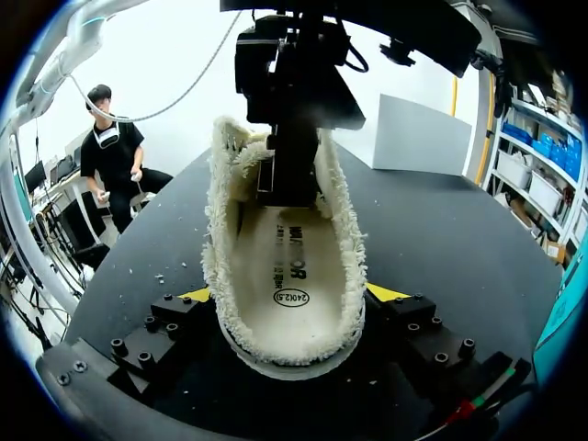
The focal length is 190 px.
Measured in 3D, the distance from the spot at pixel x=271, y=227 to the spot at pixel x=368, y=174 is 241 mm.
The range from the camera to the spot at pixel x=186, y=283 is 124 mm.
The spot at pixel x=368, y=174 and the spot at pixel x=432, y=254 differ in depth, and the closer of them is the spot at pixel x=432, y=254.
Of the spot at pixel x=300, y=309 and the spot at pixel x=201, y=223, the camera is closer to the spot at pixel x=300, y=309.
